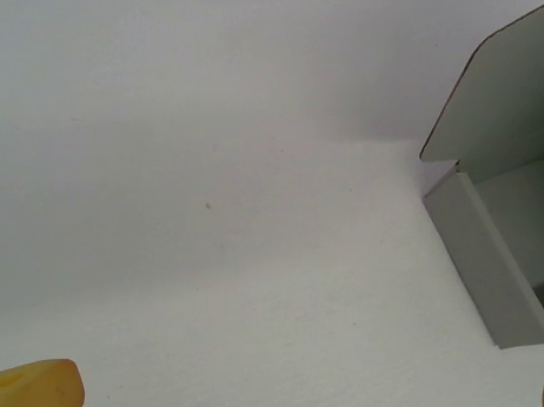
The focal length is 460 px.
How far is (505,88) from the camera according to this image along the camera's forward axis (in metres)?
0.20

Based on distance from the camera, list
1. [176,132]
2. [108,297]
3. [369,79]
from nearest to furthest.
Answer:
[108,297], [176,132], [369,79]

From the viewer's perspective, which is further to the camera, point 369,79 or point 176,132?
point 369,79

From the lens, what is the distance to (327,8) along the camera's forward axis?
0.34m

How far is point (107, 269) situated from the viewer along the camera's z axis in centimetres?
23.8

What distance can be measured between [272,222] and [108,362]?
0.11 metres

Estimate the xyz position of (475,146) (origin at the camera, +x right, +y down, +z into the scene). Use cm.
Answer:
(11.2, -3.1, 24.9)

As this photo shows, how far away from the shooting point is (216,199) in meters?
0.26

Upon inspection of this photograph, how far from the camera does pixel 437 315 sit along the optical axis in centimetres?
26.6

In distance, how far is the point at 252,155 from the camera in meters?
0.28

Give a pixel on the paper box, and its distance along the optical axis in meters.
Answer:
(535, 226), 0.295 meters

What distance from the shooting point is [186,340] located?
23.3 centimetres

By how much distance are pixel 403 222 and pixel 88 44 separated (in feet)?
0.72

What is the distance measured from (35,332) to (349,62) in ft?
0.83

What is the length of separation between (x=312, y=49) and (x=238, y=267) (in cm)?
16.3

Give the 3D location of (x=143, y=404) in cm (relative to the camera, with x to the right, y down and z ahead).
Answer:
(-6.1, 9.5, 21.8)

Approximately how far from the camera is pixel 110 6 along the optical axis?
0.30m
